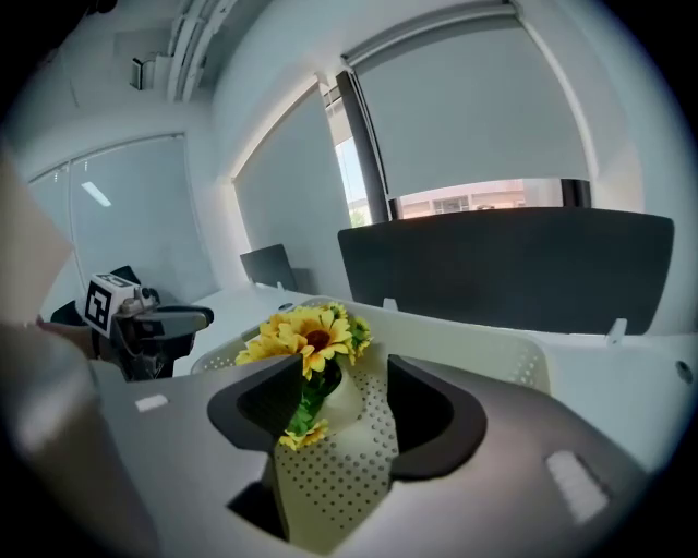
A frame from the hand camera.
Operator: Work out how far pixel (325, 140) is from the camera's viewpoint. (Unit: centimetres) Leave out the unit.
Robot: 55.3
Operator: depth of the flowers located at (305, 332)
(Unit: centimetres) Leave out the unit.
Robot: 18.8
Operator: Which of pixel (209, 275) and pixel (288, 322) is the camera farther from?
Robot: pixel (209, 275)
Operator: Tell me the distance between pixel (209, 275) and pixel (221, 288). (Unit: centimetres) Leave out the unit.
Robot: 16.2
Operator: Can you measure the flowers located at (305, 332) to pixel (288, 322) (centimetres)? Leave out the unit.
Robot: 2.7
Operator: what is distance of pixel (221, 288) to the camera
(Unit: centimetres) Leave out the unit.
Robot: 131.0
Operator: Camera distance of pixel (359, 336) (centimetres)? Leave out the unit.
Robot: 20.9
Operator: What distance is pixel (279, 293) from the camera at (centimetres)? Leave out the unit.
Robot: 82.8
